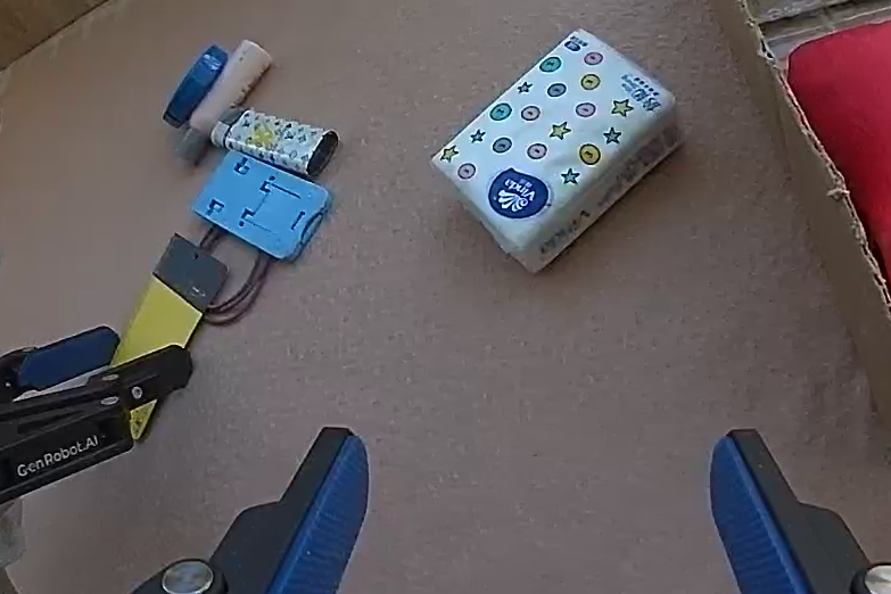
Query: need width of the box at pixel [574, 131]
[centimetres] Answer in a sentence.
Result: In reality, the box at pixel [574, 131] is 7.6 centimetres wide.
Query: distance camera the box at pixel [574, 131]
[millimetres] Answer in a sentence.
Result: In camera coordinates, the box at pixel [574, 131] has a depth of 231 millimetres.
